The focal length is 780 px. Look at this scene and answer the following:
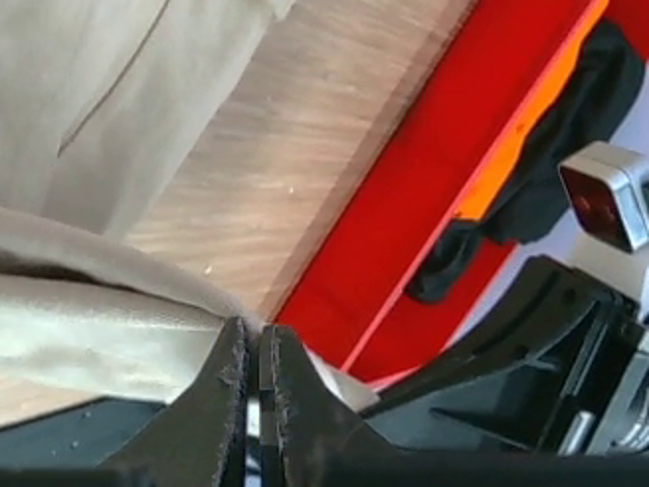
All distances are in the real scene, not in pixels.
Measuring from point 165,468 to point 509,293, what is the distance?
31.0cm

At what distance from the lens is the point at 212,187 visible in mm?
456

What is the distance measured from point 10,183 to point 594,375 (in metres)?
0.264

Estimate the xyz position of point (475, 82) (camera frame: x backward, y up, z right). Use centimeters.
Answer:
(-57.8, 11.9, 11.1)

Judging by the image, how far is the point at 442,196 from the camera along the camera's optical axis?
580mm

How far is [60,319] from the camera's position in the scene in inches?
7.91

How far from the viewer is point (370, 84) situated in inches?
20.87

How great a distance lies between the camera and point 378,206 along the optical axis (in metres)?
0.609

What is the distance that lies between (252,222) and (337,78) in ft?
0.362

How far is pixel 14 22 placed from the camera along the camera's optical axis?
0.922 feet

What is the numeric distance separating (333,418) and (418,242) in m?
0.498

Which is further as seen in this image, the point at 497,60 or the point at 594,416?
the point at 497,60

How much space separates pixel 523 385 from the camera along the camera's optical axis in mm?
353

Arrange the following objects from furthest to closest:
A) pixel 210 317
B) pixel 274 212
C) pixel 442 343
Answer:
1. pixel 442 343
2. pixel 274 212
3. pixel 210 317

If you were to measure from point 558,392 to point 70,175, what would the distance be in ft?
0.781

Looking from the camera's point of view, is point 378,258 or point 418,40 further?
point 378,258

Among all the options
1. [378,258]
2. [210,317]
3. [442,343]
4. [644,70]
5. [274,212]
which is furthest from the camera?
[442,343]

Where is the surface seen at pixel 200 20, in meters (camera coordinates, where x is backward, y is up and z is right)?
(-0.359, 0.104, -0.058)

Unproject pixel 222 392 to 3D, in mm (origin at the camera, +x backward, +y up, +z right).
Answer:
(-102, -20, -13)

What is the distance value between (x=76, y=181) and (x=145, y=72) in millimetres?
59

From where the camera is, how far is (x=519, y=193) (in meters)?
0.788

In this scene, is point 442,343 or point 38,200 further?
point 442,343

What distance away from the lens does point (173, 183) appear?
0.421 meters
